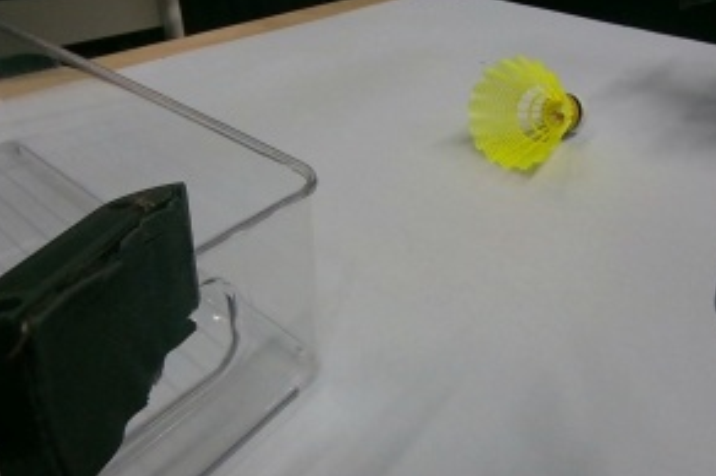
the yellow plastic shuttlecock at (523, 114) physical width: 0.06m
